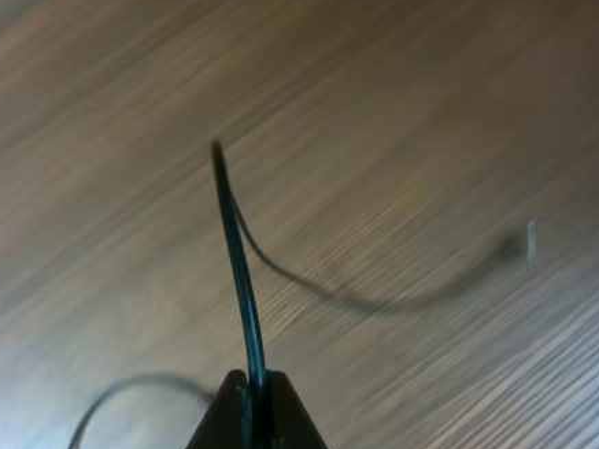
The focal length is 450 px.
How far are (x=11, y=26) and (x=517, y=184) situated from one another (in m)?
0.472

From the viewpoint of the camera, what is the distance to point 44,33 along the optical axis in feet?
1.317

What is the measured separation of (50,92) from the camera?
386 millimetres

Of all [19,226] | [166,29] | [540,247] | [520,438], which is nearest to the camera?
[520,438]

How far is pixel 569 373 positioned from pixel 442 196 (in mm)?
144

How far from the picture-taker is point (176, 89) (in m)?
0.378

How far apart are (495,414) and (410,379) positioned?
58 mm

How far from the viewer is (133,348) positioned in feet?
1.072

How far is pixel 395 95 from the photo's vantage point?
36.5 centimetres

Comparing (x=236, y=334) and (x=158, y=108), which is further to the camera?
(x=158, y=108)

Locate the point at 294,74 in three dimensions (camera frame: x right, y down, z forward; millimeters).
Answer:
(-5, -126, 375)

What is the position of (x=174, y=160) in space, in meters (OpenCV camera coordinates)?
(-0.104, -0.053, 0.362)

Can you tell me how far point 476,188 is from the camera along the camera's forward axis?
1.126 ft

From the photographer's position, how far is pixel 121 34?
1.298 ft

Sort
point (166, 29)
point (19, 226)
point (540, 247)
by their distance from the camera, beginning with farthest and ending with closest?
point (166, 29), point (19, 226), point (540, 247)

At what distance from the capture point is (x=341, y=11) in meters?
0.387

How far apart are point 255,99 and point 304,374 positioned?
22.3cm

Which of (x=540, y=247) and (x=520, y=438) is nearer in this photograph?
(x=520, y=438)

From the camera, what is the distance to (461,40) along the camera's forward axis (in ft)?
1.226

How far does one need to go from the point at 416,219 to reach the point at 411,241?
17 mm

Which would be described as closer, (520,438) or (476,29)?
(520,438)

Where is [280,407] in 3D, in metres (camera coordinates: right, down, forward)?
(-0.003, 0.030, 0.073)

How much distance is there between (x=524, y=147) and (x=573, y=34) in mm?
105
